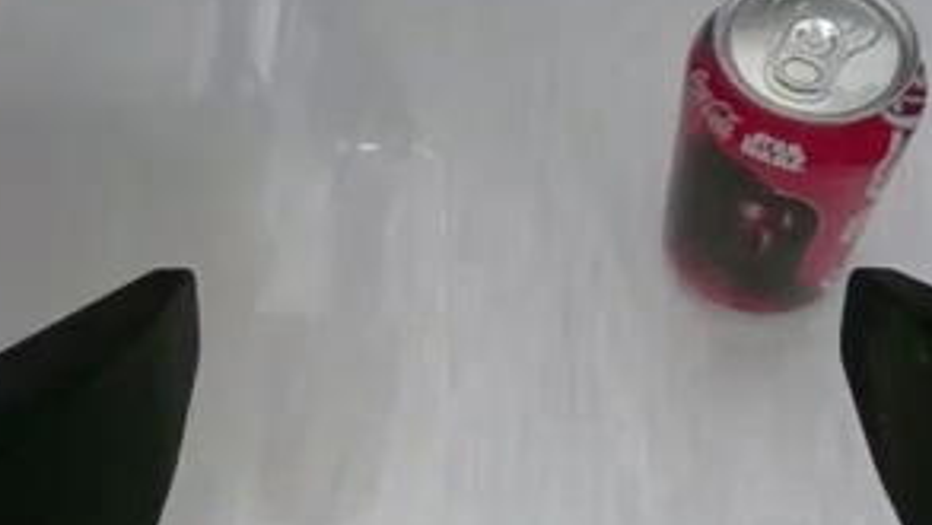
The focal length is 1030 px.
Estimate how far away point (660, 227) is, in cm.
38.9
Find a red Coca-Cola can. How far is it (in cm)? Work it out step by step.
Location: (806, 90)
Edge pixels: (685, 90), (882, 188)
Apparent size = sqrt((882 - 685)^2 + (188 - 90)^2) = 220 px
Real size: about 6.0 cm
Depth = focal length * real size / apparent size = 1030 * 6.0 / 220 = 28.1 cm
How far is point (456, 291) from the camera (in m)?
0.385
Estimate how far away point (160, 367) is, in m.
0.094
